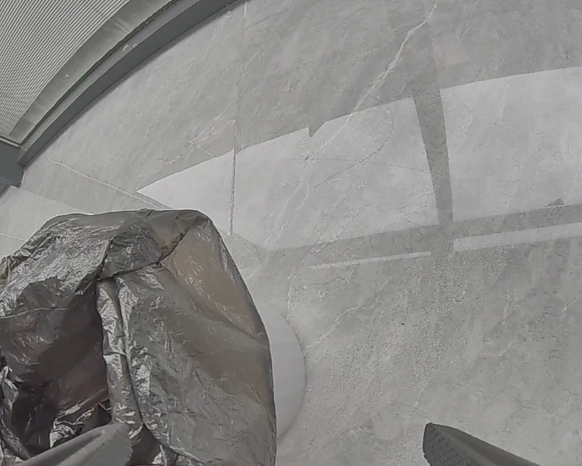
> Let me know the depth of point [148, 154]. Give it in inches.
22.6 in
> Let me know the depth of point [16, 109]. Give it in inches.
34.0 in
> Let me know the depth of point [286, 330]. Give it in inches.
13.2 in
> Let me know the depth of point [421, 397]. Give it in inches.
10.2 in
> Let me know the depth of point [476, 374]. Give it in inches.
9.7 in
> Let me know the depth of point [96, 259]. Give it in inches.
4.7 in
